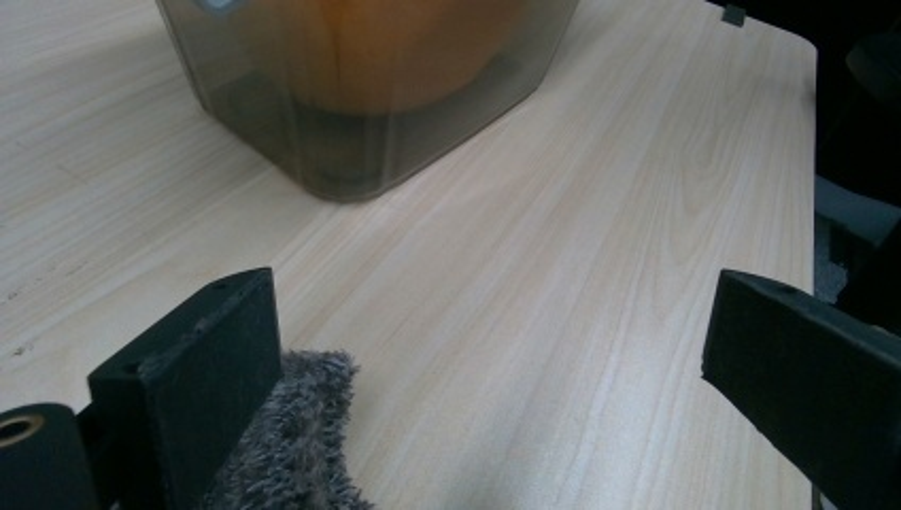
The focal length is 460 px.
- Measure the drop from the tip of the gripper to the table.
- about 73 millimeters
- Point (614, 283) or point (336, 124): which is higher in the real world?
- point (336, 124)
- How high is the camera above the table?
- about 164 millimeters
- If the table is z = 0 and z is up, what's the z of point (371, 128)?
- about 43 millimeters
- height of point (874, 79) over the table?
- about 37 millimeters
